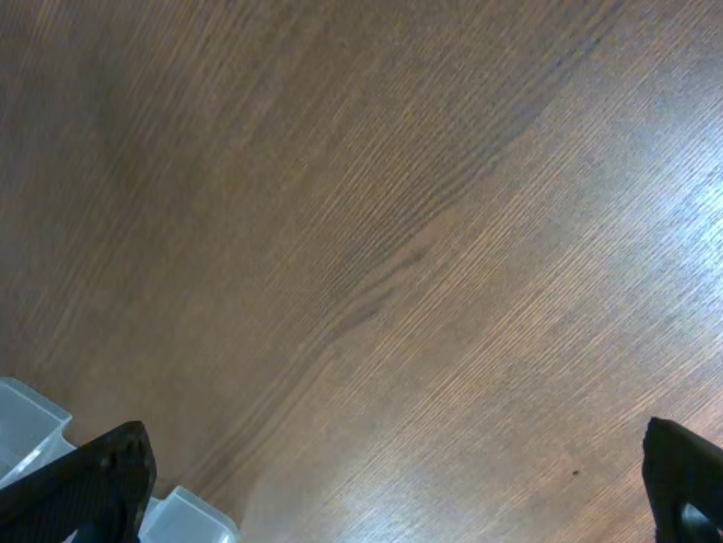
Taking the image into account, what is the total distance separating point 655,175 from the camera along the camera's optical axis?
27.9 cm

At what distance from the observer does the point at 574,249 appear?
300 mm

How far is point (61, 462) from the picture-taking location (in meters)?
0.080

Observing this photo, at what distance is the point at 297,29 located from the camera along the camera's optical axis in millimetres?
291

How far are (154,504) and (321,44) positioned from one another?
389mm

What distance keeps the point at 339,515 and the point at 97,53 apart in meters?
0.375

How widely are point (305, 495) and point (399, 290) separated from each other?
0.194 metres

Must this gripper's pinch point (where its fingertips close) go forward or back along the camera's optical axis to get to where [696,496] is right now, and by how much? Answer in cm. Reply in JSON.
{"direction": "back", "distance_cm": 2.3}

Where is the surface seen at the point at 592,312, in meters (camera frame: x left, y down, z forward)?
(-0.151, 0.027, 0.310)

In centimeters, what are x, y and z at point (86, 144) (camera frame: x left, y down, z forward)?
(18.4, -8.5, 33.6)

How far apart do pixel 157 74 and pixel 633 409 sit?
0.384 meters

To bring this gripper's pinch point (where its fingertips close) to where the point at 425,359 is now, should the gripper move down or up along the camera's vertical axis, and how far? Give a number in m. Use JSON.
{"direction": "down", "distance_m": 0.027}

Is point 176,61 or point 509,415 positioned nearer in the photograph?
point 176,61

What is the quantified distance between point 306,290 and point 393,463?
0.495ft

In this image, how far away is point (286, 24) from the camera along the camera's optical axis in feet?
0.954

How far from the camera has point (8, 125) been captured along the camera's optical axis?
343mm

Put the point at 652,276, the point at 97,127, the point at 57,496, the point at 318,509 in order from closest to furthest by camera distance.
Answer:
1. the point at 57,496
2. the point at 652,276
3. the point at 97,127
4. the point at 318,509

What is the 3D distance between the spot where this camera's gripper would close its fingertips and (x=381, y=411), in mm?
273

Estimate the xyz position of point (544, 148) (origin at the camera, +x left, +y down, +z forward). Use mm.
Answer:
(-110, -73, 286)

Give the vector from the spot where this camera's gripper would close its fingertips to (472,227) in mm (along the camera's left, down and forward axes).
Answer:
(-66, -63, 213)

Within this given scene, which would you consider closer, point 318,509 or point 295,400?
point 295,400

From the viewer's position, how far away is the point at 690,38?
25.5cm

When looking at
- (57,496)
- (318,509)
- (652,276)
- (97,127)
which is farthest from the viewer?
(318,509)

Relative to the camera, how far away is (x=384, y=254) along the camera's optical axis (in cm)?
32.3

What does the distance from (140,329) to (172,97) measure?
17.1cm

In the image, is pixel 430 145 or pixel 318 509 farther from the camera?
pixel 318 509

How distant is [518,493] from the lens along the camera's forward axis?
0.361m
